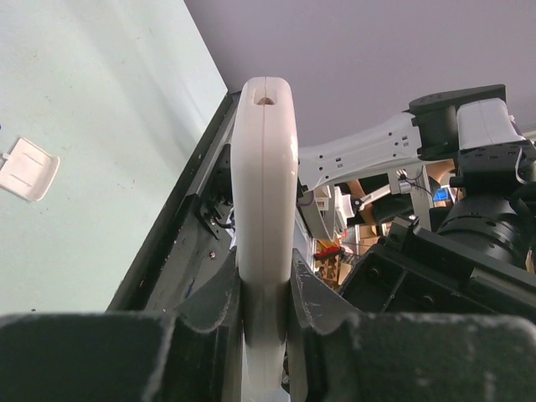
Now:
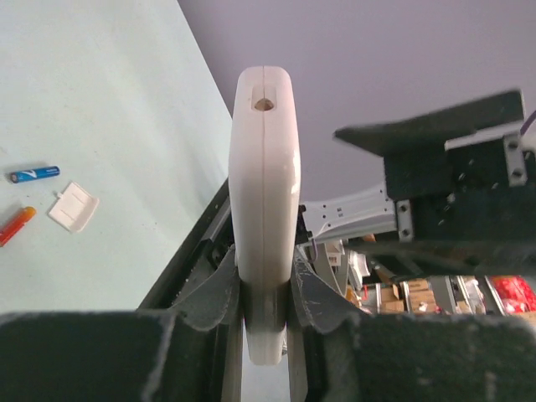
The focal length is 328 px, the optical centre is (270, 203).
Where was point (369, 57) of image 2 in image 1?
out of view
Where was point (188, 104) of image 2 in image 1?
[158, 36]
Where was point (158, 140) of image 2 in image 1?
[126, 82]
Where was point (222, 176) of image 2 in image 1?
[203, 122]
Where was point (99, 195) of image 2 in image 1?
[59, 153]
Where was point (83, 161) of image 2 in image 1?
[32, 110]
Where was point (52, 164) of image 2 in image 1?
out of view
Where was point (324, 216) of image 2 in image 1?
[321, 168]
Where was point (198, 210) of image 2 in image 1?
[181, 163]
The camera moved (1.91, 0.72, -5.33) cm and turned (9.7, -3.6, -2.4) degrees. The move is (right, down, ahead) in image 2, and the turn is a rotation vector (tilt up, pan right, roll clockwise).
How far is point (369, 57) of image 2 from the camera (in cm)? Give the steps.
Same point in image 1: out of view, so can't triangulate
Estimated depth ≈ 69.9 cm
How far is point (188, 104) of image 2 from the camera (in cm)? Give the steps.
Same point in image 1: (158, 36)
Lens distortion: small
Without the rotation = (158, 36) rotated by (-9.7, 3.6, 2.4) degrees = (193, 100)
Disparity in x = 193 - 188 = 5 px, too small to triangulate
Estimated depth ≈ 61.7 cm
